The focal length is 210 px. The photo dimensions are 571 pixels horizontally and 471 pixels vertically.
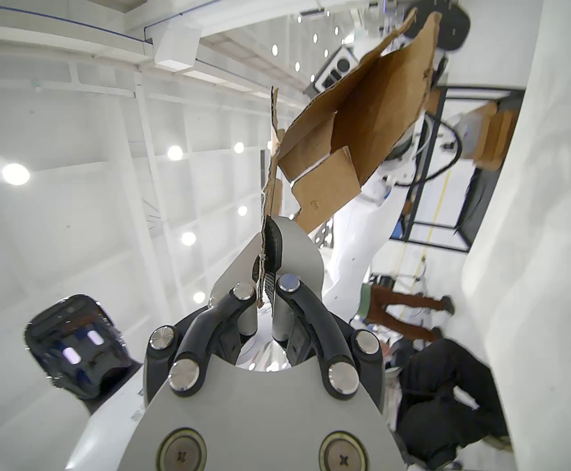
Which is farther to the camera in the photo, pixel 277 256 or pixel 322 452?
pixel 277 256

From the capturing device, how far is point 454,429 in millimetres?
628

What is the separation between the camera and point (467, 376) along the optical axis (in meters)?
0.727

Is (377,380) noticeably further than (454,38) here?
No

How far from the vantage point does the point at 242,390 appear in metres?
0.057

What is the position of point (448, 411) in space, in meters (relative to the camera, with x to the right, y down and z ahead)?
(0.632, 0.641, 0.695)

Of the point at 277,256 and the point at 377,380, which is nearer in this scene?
the point at 377,380

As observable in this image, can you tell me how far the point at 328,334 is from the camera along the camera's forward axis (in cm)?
6.9

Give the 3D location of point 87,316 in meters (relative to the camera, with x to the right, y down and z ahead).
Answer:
(-0.399, 0.182, 0.455)

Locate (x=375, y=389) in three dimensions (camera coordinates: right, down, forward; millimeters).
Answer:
(30, 45, 59)

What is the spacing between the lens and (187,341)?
68 mm

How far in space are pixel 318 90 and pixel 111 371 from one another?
25.66 inches

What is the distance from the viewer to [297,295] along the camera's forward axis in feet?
0.269

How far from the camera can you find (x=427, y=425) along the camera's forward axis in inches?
27.46

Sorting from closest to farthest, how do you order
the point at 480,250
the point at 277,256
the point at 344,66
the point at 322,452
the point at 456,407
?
the point at 322,452
the point at 277,256
the point at 344,66
the point at 480,250
the point at 456,407

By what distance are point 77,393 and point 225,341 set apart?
0.561 metres

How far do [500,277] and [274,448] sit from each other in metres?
0.451

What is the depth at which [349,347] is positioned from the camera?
2.79 inches

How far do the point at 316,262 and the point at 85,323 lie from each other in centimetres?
57.1

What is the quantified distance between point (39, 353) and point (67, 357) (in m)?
0.047

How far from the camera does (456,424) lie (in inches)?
25.13

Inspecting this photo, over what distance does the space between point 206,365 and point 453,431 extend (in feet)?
3.412

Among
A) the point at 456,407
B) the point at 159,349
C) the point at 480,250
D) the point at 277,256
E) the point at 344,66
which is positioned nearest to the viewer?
the point at 159,349
